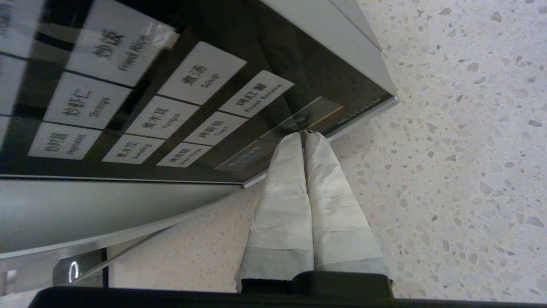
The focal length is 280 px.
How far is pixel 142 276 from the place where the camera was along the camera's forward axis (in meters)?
0.326

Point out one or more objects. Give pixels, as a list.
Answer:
- button panel [171,107]
